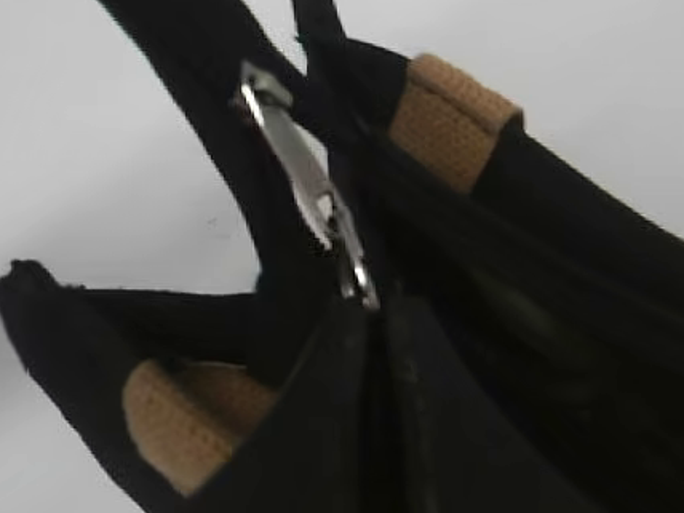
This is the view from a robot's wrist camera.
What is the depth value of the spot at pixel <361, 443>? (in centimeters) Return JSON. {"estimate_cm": 8.7}
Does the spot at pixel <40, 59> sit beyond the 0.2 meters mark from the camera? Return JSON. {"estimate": true}
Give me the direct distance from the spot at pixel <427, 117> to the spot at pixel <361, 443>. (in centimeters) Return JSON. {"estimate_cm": 10.3}
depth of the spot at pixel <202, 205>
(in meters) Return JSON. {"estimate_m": 0.454}
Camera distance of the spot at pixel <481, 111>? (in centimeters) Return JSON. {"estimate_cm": 16.8}
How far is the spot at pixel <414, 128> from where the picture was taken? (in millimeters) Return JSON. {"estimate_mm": 177}
